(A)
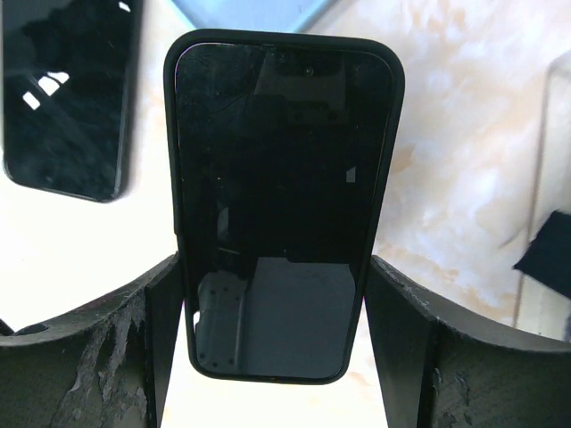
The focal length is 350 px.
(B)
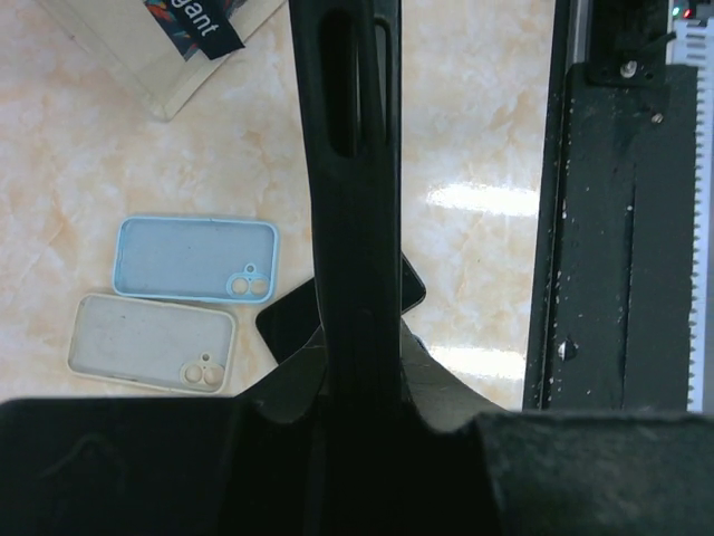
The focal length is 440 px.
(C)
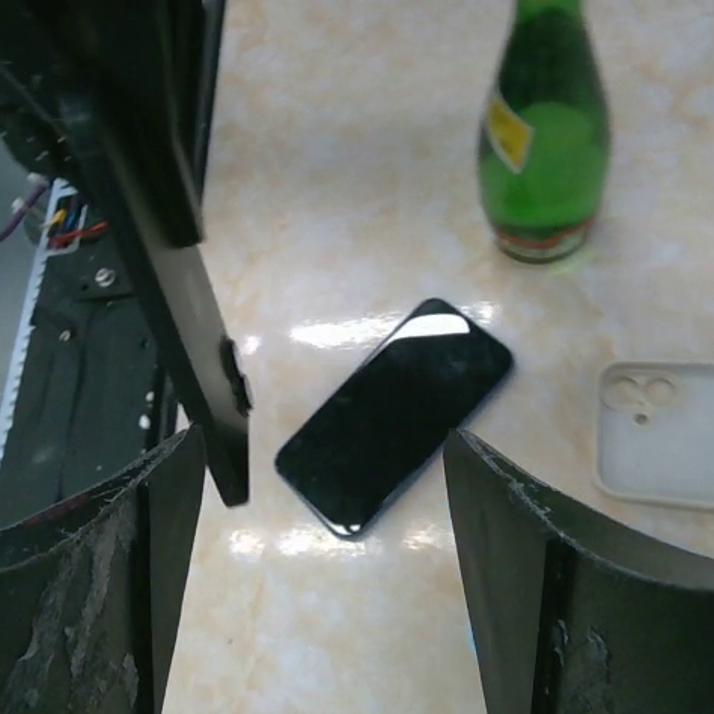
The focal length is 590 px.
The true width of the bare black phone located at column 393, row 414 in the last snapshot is 7.0 centimeters.
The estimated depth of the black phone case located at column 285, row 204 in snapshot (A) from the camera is 12.5 centimeters.
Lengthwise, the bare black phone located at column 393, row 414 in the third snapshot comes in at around 14.7 centimeters.
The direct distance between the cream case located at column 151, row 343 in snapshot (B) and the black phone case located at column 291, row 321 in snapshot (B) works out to 13.2 centimeters.
